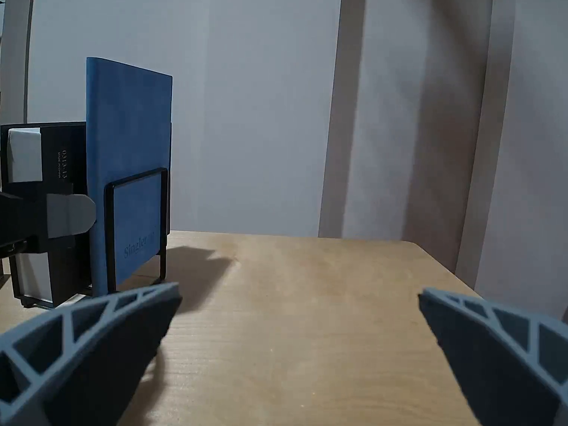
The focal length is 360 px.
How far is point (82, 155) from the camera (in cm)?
29.3
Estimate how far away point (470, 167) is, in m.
1.776
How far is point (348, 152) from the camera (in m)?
1.676
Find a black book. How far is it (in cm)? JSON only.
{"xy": [47, 153], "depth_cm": 25.8}
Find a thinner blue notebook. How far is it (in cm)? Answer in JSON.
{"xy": [126, 99], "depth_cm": 32.5}
